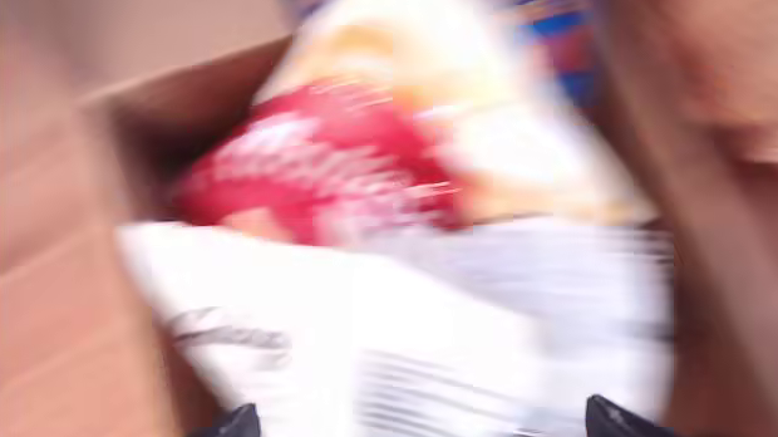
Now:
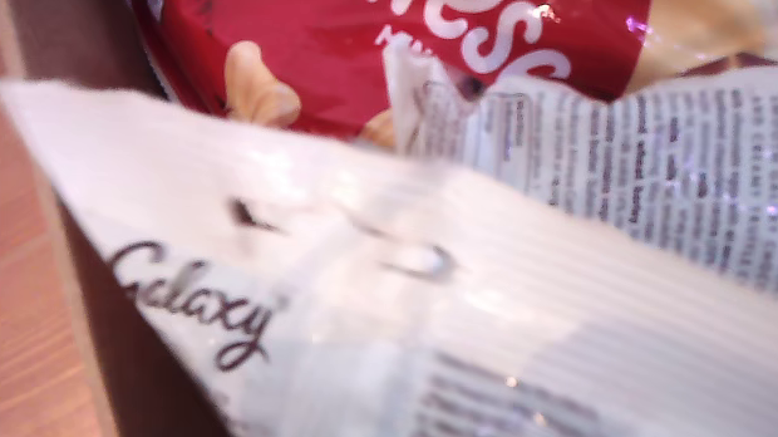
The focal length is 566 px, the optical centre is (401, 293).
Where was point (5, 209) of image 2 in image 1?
[26, 334]
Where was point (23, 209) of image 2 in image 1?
[41, 333]
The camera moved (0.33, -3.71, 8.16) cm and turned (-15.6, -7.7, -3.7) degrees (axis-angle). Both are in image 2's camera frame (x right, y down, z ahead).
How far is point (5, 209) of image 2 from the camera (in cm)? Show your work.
In image 1: (26, 334)
Lens distortion: small
With the camera's turn undone = (26, 334) rotated by (15.6, 7.7, 3.7) degrees = (124, 160)
Parallax in x = 124 - 5 = 119 px
Pixels from centre = 124 - 401 = -277 px
Depth = (focal length * move right - pixels from centre * move ahead) / parallax = (566 * 0.33 - (-277) * 8.16) / 119 = (186.78 - (-2260.32)) / 119 = 2447.1 / 119 = 20.6 cm
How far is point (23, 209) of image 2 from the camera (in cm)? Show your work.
In image 1: (41, 333)
Lens distortion: small
With the camera's turn undone = (41, 333) rotated by (15.6, 7.7, 3.7) degrees = (137, 160)
Parallax in x = 137 - 23 = 114 px
Pixels from centre = 137 - 401 = -264 px
Depth = (focal length * move right - pixels from centre * move ahead) / parallax = (566 * 0.33 - (-264) * 8.16) / 114 = (186.78 - (-2154.24)) / 114 = 2341.02 / 114 = 20.5 cm
